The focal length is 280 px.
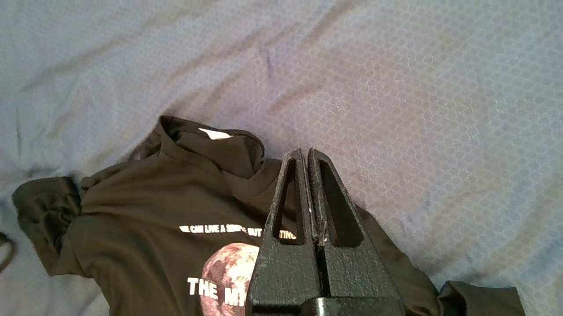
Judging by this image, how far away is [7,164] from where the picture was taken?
0.432 meters

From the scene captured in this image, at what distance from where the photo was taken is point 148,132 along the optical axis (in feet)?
1.155

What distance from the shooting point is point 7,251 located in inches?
16.91

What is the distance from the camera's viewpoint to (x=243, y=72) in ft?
1.064

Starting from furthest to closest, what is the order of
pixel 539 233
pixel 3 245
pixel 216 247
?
pixel 3 245 > pixel 216 247 > pixel 539 233

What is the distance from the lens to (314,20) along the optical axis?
0.298 m

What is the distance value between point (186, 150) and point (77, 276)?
26.3cm

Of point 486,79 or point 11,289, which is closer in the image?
point 486,79

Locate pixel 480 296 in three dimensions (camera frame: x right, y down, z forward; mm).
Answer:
(166, 115, 236)

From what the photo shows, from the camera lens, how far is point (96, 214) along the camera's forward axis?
36.5 centimetres

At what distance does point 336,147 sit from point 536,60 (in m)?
0.188

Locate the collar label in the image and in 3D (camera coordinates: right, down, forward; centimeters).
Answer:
(215,134), at (-7.5, -2.9, 31.2)

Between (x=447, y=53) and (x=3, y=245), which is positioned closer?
(x=447, y=53)

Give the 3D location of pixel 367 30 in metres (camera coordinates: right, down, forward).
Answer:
(0.084, -0.132, 0.283)

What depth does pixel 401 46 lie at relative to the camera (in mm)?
274

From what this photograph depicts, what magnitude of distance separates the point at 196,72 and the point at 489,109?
310 millimetres

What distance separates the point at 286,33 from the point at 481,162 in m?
0.232

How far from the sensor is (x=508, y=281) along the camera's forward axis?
247mm
